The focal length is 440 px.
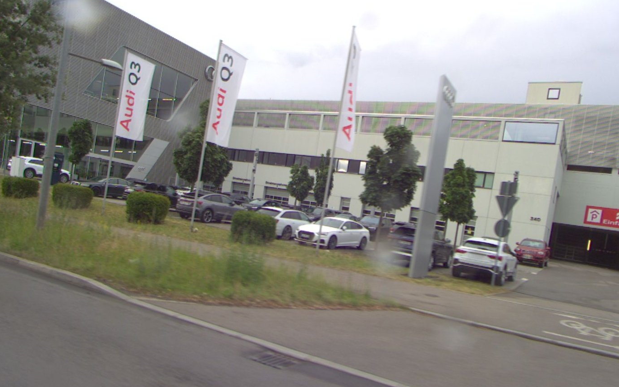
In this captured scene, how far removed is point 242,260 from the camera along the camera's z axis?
867 cm

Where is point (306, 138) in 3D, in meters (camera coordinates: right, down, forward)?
(-0.35, -6.28, 53.95)

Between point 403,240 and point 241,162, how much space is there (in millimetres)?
44019

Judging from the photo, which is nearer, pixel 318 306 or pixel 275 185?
pixel 318 306

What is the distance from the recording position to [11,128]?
16851 millimetres

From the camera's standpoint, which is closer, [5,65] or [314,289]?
[314,289]

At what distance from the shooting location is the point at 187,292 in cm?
757

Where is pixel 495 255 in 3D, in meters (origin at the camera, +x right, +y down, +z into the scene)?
(6.56, 2.12, 15.59)

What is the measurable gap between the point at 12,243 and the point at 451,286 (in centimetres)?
1084

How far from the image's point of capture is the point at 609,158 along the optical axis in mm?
49813

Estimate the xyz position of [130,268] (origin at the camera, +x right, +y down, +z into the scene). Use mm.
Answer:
(-3491, 1409, 8627)

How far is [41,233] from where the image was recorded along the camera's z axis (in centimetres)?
1000

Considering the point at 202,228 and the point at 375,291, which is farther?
the point at 202,228

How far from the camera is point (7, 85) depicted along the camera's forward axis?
44.4 feet

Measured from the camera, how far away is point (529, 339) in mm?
6868

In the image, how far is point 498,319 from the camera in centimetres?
797

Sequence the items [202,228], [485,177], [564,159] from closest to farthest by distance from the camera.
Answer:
[202,228], [485,177], [564,159]

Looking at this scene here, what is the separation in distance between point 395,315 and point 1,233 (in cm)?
971

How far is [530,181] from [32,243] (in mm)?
40716

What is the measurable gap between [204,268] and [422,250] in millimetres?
7259

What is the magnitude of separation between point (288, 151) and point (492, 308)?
4706 centimetres

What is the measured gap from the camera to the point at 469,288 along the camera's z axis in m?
12.2

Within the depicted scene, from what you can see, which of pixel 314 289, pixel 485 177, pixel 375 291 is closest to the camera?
pixel 314 289
